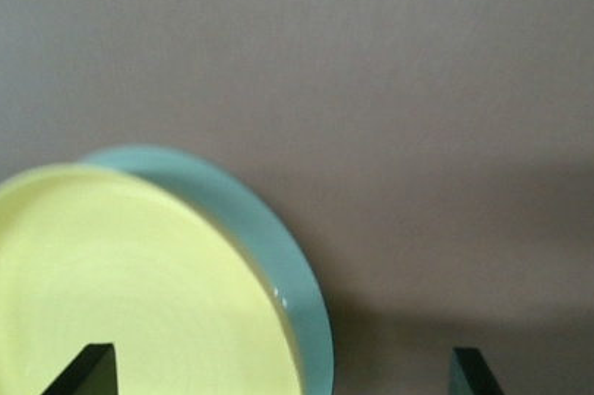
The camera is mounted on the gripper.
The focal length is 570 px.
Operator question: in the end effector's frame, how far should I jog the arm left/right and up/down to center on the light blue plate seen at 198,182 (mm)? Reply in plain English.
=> The alignment correction needed for the light blue plate seen at 198,182 in the tool frame is 46 millimeters to the left and 37 millimeters up.
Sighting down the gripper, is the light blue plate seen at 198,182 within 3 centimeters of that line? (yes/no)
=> No
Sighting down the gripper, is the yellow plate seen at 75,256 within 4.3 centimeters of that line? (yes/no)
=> No
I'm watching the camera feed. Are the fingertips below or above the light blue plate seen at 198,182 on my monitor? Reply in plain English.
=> The fingertips appear below the light blue plate seen at 198,182 in the camera image.
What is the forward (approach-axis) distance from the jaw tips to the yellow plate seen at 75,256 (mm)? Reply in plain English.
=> The forward distance from the fingertips along the approach axis to the yellow plate seen at 75,256 is 100 millimeters.
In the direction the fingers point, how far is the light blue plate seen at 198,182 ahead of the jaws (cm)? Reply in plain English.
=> Depth-wise, along the approach, the light blue plate seen at 198,182 lies in front of the fingers by 9.5 centimeters.
